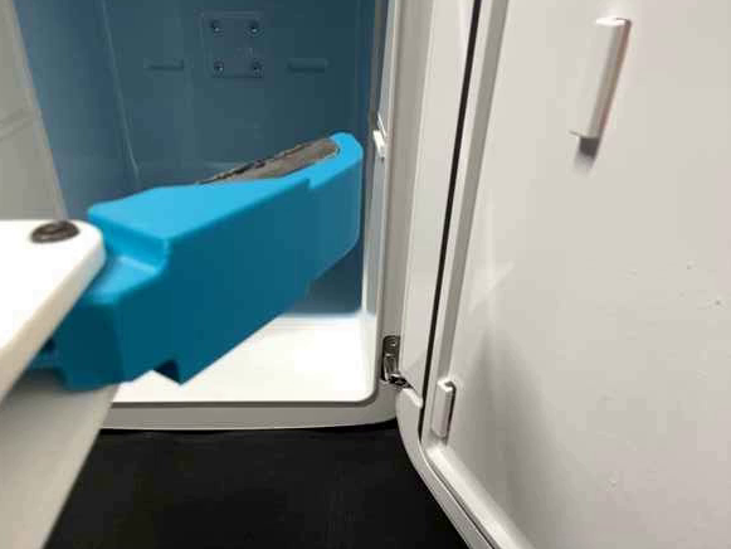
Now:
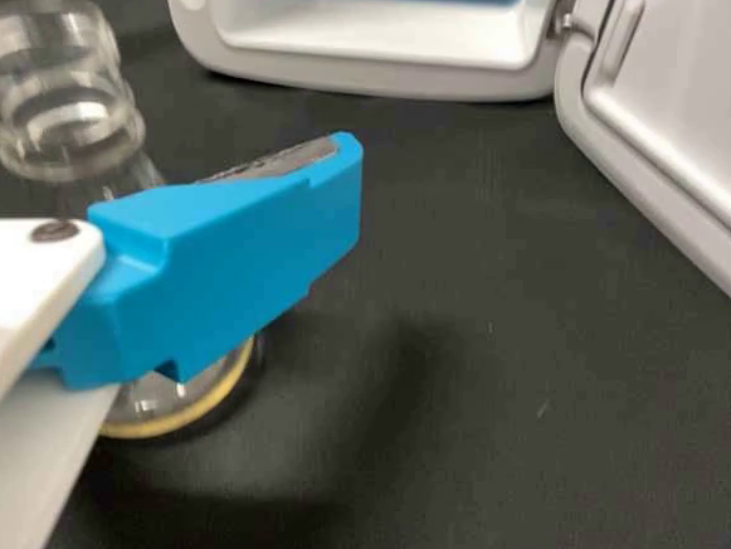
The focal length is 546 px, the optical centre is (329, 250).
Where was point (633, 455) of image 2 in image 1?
out of view
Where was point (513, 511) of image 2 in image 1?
out of view
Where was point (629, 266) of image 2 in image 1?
out of view
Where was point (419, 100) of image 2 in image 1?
[269, 432]
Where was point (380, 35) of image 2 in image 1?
[225, 366]
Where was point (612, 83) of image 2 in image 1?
[443, 442]
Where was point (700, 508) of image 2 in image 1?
out of view
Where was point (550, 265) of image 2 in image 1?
out of view
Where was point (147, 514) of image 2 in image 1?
out of view
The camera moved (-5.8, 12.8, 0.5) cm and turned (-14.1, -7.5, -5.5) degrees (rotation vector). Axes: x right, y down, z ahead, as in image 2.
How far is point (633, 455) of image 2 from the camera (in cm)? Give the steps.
In image 1: out of view, so can't triangulate
Estimated depth: about 20.1 cm
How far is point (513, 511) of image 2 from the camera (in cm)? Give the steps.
In image 1: out of view, so can't triangulate
Estimated depth: about 18.7 cm
